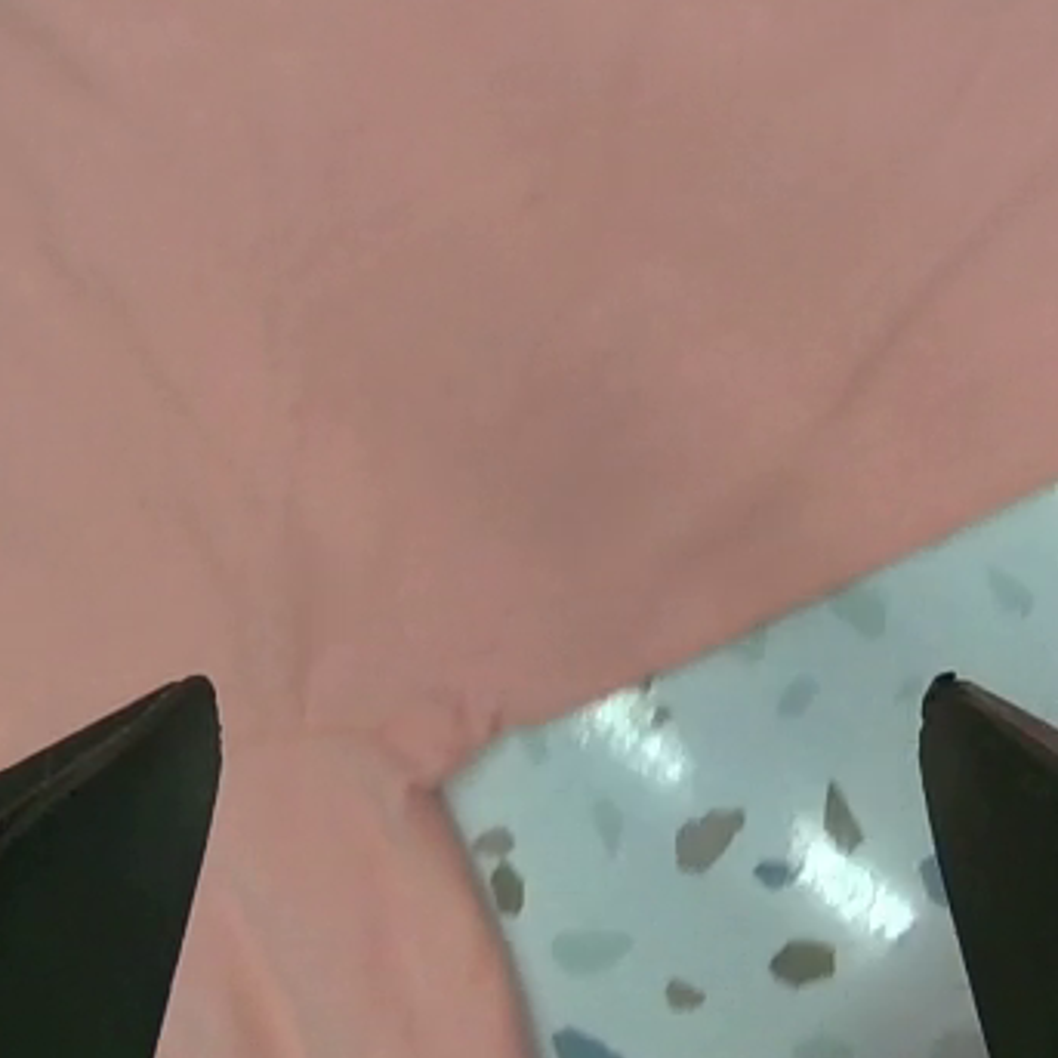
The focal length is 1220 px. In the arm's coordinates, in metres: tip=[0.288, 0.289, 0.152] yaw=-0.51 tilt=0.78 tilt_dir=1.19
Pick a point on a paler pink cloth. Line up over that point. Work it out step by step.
Paler pink cloth: pixel (390, 269)
Where the gripper would land: (648, 582)
Gap right in the image ≈ -0.060 m
Gap up in the image ≈ 0.073 m
Image right, in the arm's axes = (cos(yaw), sin(yaw)) = (cos(-0.51), sin(-0.51)) = (0.873, -0.488)
Image up, in the arm's axes = (-sin(yaw), cos(yaw)) = (0.488, 0.873)
Move = gap right · image right + gap up · image up = -0.060 · (0.873, -0.488) + 0.073 · (0.488, 0.873) = (-0.017, 0.093) m
Target = tip + move = (0.288, 0.289) + (-0.017, 0.093) = (0.271, 0.382) m
Distance to move = √((-0.017)² + 0.093²) = 0.095 m
Lined up to begin with (within 0.02 m)? 0.095 ≥ 0.02, so no
